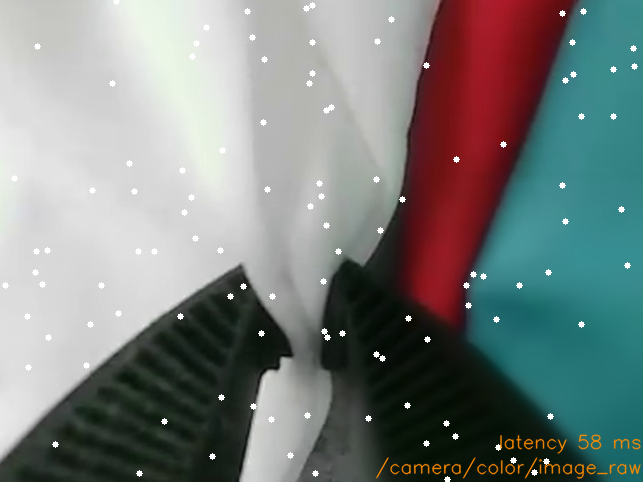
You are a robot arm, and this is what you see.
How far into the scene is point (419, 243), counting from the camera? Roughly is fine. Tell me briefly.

The scene depth at point (419, 243) is 6 inches.

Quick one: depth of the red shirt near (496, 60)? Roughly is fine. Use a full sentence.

From the viewpoint of this photo, the red shirt near (496, 60) is 5 inches away.

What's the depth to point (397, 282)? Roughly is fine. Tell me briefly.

In camera coordinates, point (397, 282) has a depth of 7 inches.

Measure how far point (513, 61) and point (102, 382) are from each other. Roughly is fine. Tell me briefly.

The estimated distance from point (102, 382) to point (513, 61) is 3 inches.

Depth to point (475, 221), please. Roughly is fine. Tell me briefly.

The camera's distance to point (475, 221) comes out to 6 inches.

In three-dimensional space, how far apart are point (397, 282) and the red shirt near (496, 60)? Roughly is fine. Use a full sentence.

distance from point (397, 282) to the red shirt near (496, 60) is roughly 2 inches

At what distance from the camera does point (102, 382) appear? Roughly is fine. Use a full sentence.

As far as I can tell, point (102, 382) is 4 inches from the camera.

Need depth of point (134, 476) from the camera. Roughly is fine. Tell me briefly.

Point (134, 476) lies at roughly 3 inches from the camera.

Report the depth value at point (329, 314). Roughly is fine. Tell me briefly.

In camera coordinates, point (329, 314) has a depth of 5 inches.

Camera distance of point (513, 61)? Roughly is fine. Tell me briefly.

Point (513, 61) appears at a camera distance of 5 inches.

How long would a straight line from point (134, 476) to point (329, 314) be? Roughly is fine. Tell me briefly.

The Euclidean distance from point (134, 476) to point (329, 314) measures 2 inches.

